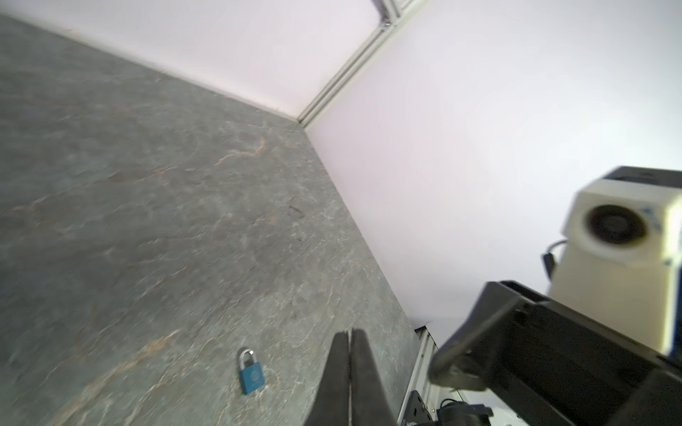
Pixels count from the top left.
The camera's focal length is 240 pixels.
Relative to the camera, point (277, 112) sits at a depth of 27.5 inches.
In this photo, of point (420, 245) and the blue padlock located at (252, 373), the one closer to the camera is the blue padlock located at (252, 373).
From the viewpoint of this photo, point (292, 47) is 22.8 inches away.
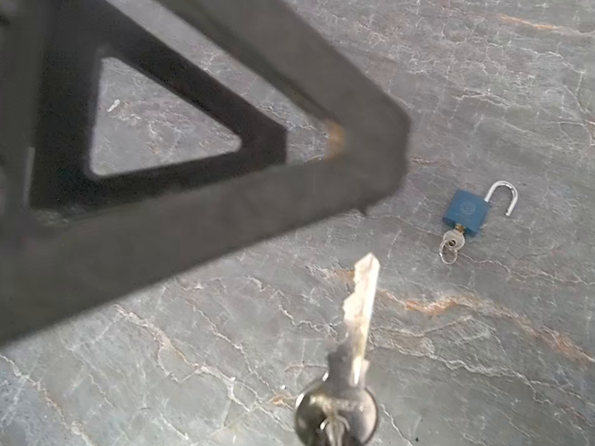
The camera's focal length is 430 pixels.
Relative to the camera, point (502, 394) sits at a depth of 9.8 inches.
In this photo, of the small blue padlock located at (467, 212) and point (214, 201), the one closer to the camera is point (214, 201).
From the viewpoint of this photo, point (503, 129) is 12.8 inches away.
